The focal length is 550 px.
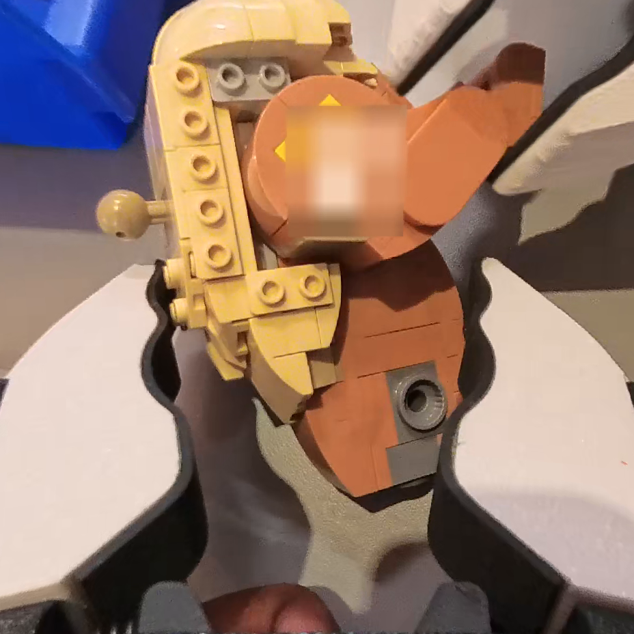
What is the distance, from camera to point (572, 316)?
145 millimetres

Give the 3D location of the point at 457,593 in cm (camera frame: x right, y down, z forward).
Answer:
(1.5, 3.0, 6.0)

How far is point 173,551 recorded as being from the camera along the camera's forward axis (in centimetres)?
7.3

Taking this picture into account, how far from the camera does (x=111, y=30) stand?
0.449 feet

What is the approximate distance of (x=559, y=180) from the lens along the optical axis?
0.107 metres

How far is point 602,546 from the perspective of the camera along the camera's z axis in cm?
6.5

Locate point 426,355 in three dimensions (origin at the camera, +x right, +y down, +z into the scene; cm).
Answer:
(2.4, 0.8, 12.2)

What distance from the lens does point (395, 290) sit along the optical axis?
0.398 feet

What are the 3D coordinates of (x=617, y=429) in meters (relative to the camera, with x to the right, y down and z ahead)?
(0.044, 0.016, 0.080)

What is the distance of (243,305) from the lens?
10.1cm

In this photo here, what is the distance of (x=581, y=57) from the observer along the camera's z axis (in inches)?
6.47

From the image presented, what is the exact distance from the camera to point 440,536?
0.076 metres
